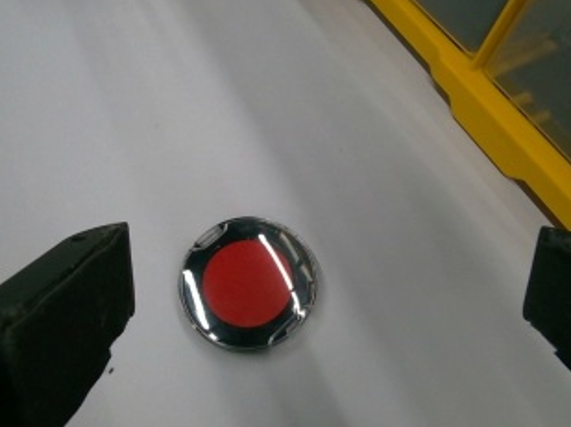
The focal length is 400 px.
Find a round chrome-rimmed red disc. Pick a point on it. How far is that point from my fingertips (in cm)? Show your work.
Where the fingertips would meet: pixel (319, 228), depth ~ 11.2 cm
Round chrome-rimmed red disc: pixel (248, 283), depth ~ 18.1 cm
Forward = object depth - fingertip depth = 18.1 - 11.2 = 6.9 cm
Right of the fingertips ~ -2.6 cm
Down from the fingertips ~ 2.9 cm
Total distance = sqrt(forward**2 + right**2 + down**2) = sqrt(6.9**2 + (-2.6)**2 + 2.9**2) = 7.9 cm
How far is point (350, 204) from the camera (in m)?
0.210
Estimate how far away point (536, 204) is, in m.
0.217
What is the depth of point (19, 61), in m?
0.241
